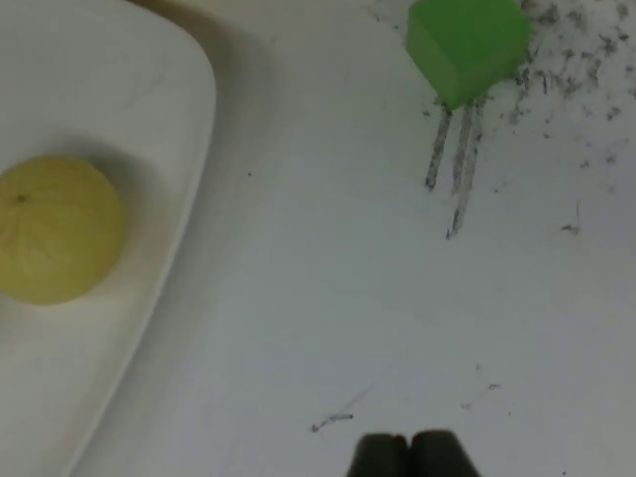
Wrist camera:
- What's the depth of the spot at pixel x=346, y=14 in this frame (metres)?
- About 0.379 m from the camera.
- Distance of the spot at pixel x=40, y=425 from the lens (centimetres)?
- I'd say 33.3 cm.
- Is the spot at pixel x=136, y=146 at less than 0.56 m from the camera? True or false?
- true
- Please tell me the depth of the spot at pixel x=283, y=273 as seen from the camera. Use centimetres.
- That's 34.7 cm.
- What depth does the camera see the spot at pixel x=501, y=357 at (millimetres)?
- Looks like 332 mm.
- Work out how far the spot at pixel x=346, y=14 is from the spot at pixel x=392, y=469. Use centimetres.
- I'd say 30.4 cm.
